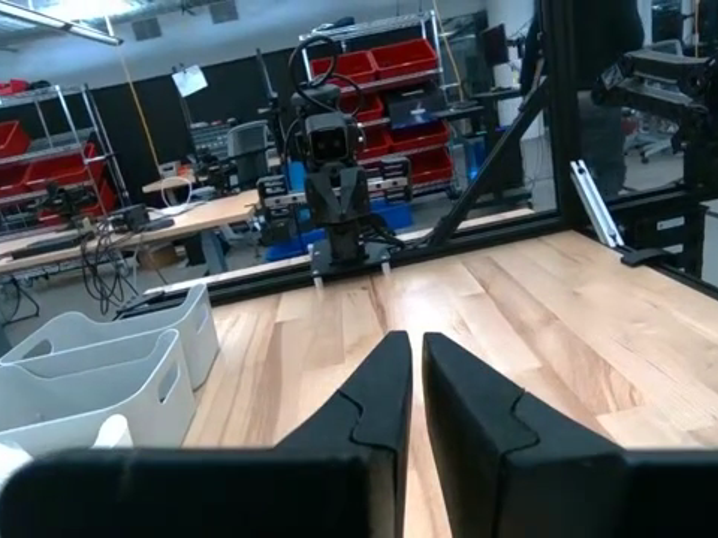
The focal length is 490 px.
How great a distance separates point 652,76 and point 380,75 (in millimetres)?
3988

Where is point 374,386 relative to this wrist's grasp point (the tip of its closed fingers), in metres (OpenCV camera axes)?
(-0.011, -0.001, -0.032)

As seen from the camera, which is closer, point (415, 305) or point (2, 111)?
point (415, 305)

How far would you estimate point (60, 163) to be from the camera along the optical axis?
15.262 ft

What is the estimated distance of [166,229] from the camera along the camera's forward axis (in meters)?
1.999

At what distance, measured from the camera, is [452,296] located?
61.2 centimetres

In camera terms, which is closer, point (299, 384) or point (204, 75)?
point (299, 384)

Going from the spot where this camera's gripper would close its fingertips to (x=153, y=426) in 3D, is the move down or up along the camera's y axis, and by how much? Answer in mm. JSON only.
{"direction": "down", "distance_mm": 105}

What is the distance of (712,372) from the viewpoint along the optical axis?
372 mm

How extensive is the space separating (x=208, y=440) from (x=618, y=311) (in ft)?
1.378

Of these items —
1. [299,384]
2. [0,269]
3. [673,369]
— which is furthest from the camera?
[0,269]

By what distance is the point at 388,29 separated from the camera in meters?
4.628

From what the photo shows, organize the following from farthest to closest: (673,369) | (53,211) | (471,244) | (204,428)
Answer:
(53,211)
(471,244)
(204,428)
(673,369)

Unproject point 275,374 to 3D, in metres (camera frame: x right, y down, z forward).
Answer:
(-0.088, 0.112, 0.515)

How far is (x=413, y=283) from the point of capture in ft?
2.241

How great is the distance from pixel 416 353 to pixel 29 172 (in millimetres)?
5260

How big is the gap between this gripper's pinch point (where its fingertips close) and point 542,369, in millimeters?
356

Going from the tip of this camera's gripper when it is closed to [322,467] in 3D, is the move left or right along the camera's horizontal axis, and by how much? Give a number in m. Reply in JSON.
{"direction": "left", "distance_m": 0.016}

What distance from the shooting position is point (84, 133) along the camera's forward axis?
15.324 feet

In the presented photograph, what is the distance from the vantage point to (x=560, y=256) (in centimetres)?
66.6

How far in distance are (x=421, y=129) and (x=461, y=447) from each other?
4682 mm

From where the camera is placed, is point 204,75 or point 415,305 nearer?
point 415,305

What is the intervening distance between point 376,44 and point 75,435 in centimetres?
494.3

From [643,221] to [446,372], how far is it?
0.813m

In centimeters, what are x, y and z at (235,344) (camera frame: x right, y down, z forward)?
(-15.5, 9.5, 61.4)

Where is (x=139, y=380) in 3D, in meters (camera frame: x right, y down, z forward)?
(-0.219, 0.112, 0.489)

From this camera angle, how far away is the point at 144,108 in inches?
184.50
